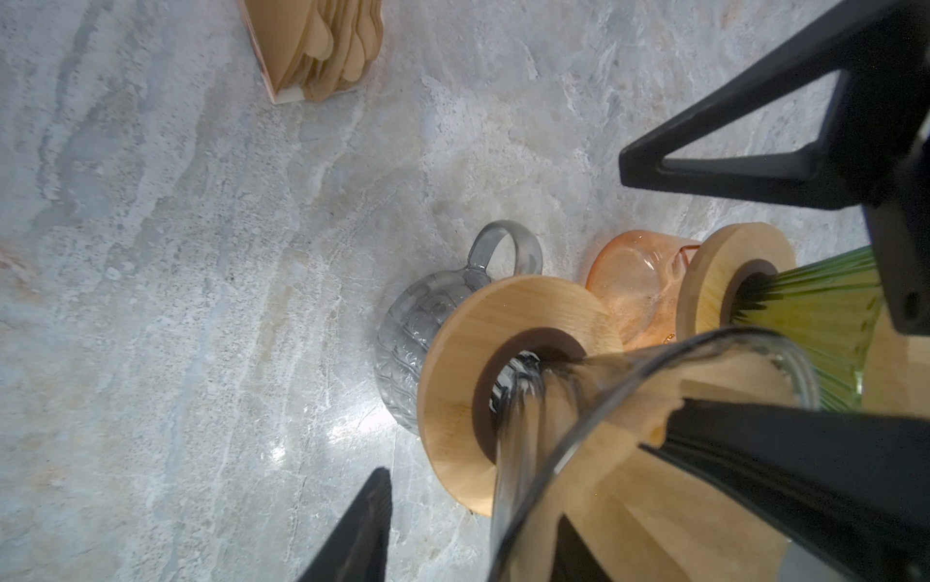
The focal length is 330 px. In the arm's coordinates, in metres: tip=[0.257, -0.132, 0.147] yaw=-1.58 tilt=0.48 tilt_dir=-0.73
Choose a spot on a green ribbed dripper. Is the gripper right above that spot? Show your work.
Green ribbed dripper: pixel (821, 301)
Spot straight below the gripper: (426, 432)
Gap right in the image ≈ 0.178 m
Gap up in the image ≈ 0.043 m
Image right, in the arm's axes = (cos(yaw), sin(yaw)) = (cos(-1.58), sin(-1.58)) = (-0.009, -1.000)
Image up, in the arm's axes = (-sin(yaw), cos(yaw)) = (1.000, -0.009)
Move = gap right · image right + gap up · image up = 0.178 · (-0.009, -1.000) + 0.043 · (1.000, -0.009) = (0.041, -0.178) m
New position = tip + move = (0.257, -0.132) + (0.041, -0.178) = (0.298, -0.310) m
Distance to move = √(0.041² + (-0.178)²) = 0.183 m
Lined up (within 0.02 m)? 0.183 ≥ 0.02, so no
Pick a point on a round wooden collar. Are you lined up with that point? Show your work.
Round wooden collar: pixel (747, 249)
Spot straight below the gripper: (426, 432)
Gap right in the image ≈ 0.196 m
Gap up in the image ≈ 0.066 m
Image right, in the arm's axes = (cos(yaw), sin(yaw)) = (cos(-1.58), sin(-1.58)) = (-0.009, -1.000)
Image up, in the arm's axes = (-sin(yaw), cos(yaw)) = (1.000, -0.009)
Move = gap right · image right + gap up · image up = 0.196 · (-0.009, -1.000) + 0.066 · (1.000, -0.009) = (0.064, -0.197) m
New position = tip + move = (0.257, -0.132) + (0.064, -0.197) = (0.321, -0.329) m
Distance to move = √(0.064² + (-0.197)²) = 0.207 m
Lined up (within 0.02 m)? 0.207 ≥ 0.02, so no
